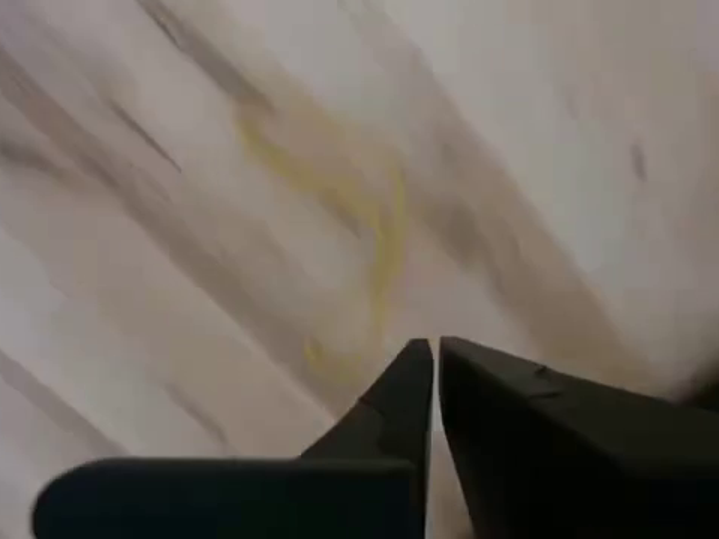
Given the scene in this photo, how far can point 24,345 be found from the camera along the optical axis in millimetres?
225

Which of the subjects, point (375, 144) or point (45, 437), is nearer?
point (375, 144)

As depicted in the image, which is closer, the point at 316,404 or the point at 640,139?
the point at 640,139

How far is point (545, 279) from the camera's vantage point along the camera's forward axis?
216mm

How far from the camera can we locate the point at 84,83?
194mm

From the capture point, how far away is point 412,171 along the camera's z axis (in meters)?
0.203

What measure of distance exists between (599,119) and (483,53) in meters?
0.056

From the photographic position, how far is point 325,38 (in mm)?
188

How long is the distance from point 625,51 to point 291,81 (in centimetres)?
13.4

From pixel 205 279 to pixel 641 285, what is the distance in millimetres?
198

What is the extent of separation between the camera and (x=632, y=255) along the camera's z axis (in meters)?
0.213

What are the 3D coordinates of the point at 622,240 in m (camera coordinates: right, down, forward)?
(0.118, -0.013, 0.211)

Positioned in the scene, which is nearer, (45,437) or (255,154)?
(255,154)

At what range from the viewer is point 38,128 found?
7.81 inches

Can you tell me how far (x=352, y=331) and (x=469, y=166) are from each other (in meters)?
0.089

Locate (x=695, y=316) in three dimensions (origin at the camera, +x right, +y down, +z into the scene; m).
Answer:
(0.160, 0.022, 0.221)

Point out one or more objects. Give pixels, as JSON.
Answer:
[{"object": "loose yellow band", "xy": [385, 261]}]

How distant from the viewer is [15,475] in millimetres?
244
